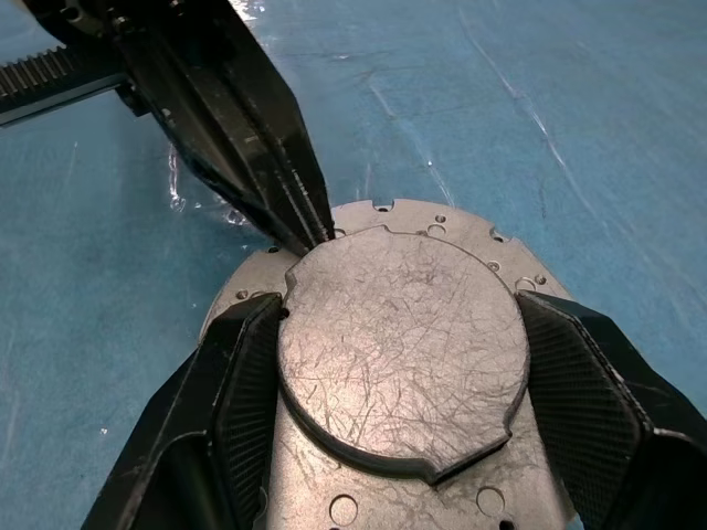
- How far away from the viewer does pixel [325, 375] sit?
- 0.086 meters.
- Could you estimate how far pixel [402, 263] is from the camera?
- 0.102 meters.
- How far off is pixel [393, 256] from whoever took this picture?
- 0.103 meters.
- If you measured from the camera, would pixel [568, 39] or pixel [453, 141] be closer?
- Pixel [453, 141].
- Which one is deeper in the image, pixel [546, 194] or pixel [447, 420]?
- Pixel [546, 194].
- Any idea how far pixel [402, 263] is from pixel [453, 141]?
- 0.118 meters.
- How much is the distance from pixel [325, 375] to pixel [393, 256]?
- 0.033 meters.
